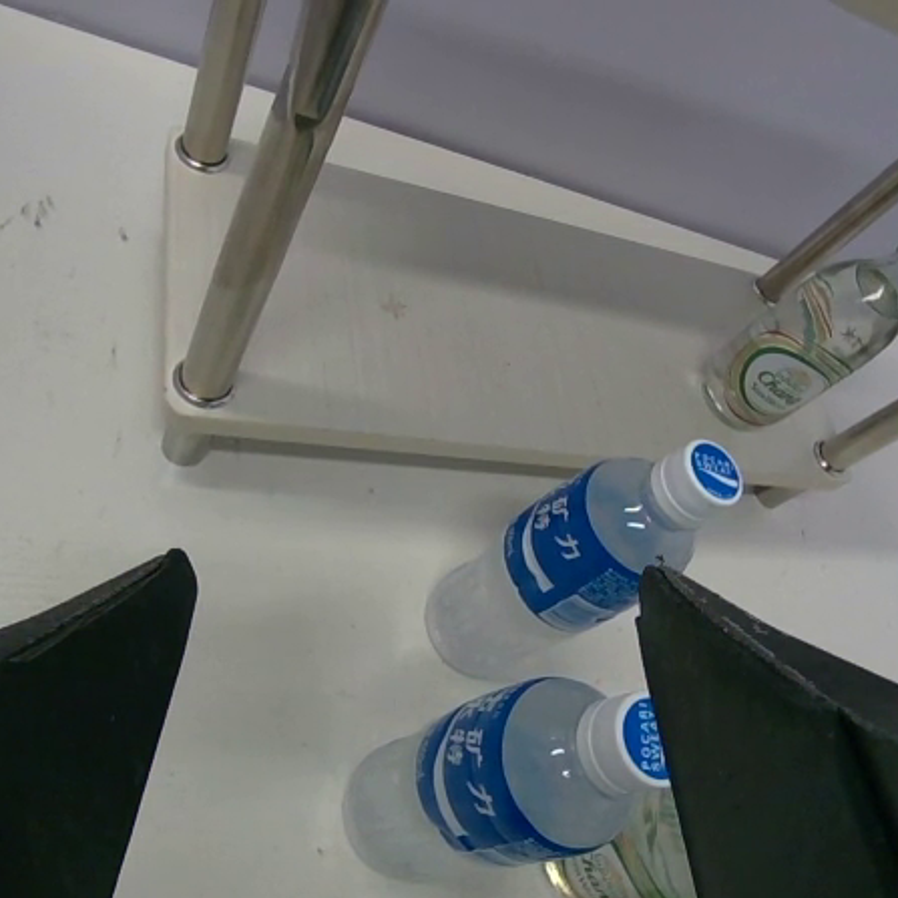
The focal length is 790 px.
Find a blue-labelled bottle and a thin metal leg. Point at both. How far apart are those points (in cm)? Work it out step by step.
Blue-labelled bottle: at (529, 774), depth: about 26.2 cm
Thin metal leg: at (336, 29), depth: about 22.7 cm
Gap across the image: about 23.7 cm
Depth gap = 26.2 - 22.7 = 3.5 cm
Straight-line distance = sqrt(gap across the image^2 + depth gap^2) = sqrt(23.7^2 + 3.5^2) = 24.0 cm
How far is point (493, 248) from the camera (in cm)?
53.2
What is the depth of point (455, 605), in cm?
42.9
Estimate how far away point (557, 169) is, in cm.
71.6
